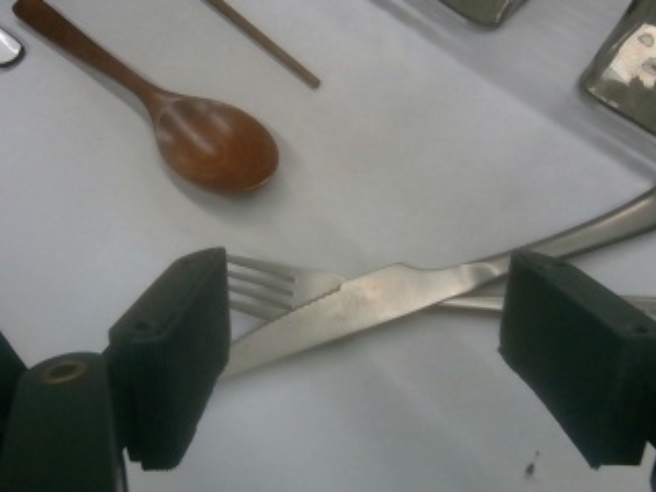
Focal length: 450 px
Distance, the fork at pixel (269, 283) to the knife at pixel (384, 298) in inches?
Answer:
1.8 inches.
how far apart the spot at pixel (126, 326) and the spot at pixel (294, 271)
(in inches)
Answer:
4.6 inches.
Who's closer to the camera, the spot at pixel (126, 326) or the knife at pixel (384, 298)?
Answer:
The spot at pixel (126, 326).
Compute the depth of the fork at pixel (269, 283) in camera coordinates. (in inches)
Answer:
7.2 inches.
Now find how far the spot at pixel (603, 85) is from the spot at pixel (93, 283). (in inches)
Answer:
9.6 inches.
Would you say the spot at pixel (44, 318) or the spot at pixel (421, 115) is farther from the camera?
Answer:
The spot at pixel (421, 115).
